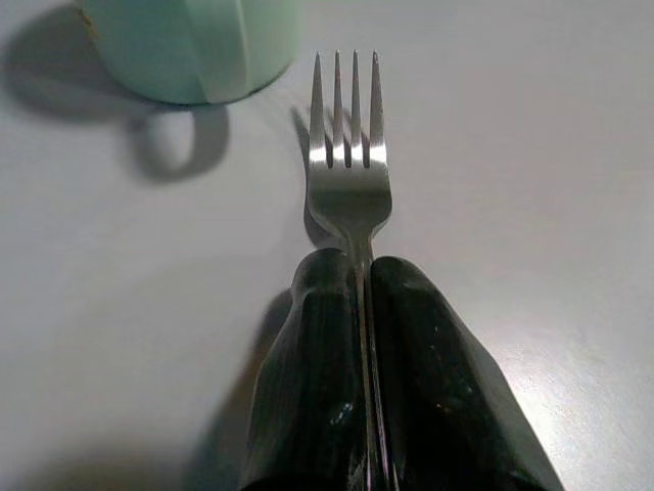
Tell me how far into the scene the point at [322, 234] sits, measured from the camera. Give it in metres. 0.122
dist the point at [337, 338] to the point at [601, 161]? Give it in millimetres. 125
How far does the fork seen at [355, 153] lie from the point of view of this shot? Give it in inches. 5.2
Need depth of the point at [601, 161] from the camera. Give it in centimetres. 14.0
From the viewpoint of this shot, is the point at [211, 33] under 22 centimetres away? yes
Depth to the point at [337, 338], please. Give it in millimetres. 66
